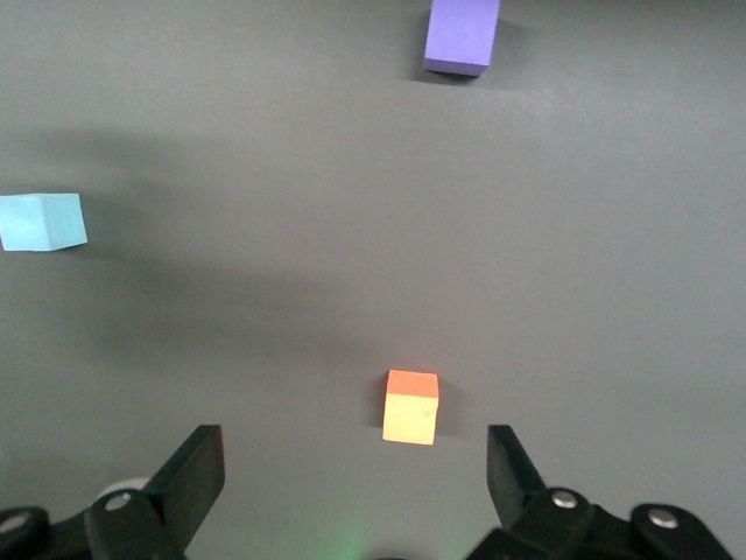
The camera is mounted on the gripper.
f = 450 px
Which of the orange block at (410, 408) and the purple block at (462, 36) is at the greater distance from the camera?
orange block
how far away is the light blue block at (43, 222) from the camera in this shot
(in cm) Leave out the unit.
50.3
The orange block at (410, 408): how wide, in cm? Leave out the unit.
6.2
